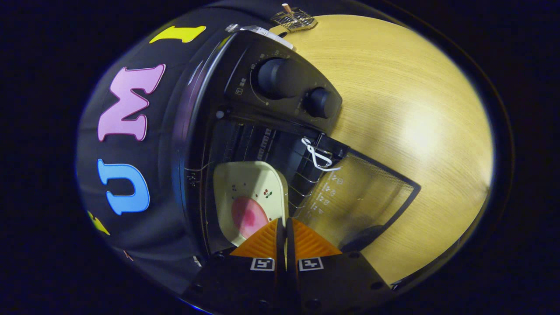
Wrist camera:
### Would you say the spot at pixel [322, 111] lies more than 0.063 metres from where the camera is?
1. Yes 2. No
1. Yes

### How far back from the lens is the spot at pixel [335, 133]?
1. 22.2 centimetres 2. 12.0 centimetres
1. 22.2 centimetres

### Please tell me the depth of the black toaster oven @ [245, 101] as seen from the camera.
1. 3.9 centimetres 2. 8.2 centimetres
2. 8.2 centimetres

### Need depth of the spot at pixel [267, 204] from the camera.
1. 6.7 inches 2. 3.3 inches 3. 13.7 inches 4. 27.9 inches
1. 6.7 inches

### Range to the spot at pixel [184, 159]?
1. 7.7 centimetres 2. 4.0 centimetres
1. 7.7 centimetres

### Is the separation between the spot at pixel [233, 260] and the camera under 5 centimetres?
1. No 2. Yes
1. No

